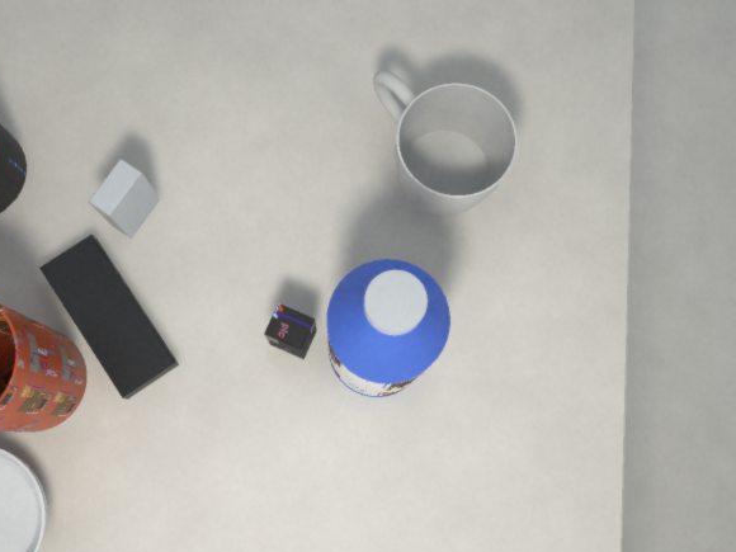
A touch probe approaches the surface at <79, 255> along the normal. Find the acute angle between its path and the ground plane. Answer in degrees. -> 90
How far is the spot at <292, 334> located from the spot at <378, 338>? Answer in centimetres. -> 11.9
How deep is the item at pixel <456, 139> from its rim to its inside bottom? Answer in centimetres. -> 6.2
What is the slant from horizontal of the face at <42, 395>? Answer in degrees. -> 89
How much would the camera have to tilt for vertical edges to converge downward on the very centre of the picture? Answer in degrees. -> 12
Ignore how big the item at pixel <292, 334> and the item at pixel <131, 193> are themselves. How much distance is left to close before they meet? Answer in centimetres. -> 12.2
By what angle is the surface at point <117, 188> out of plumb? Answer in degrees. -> 89
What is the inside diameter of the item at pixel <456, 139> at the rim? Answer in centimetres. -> 7.5
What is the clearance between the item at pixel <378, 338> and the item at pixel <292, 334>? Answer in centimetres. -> 1.0
